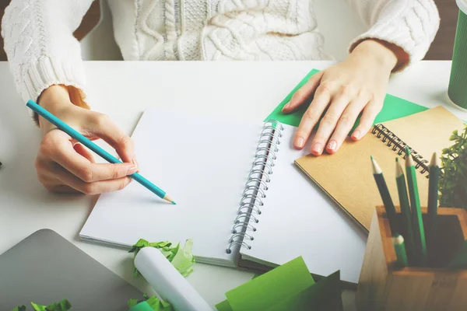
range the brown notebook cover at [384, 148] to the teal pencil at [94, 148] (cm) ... 30
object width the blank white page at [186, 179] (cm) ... 17
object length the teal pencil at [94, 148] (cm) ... 18
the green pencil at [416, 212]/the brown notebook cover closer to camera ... green pencil
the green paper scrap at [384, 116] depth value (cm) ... 79
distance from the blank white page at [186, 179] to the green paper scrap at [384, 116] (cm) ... 24
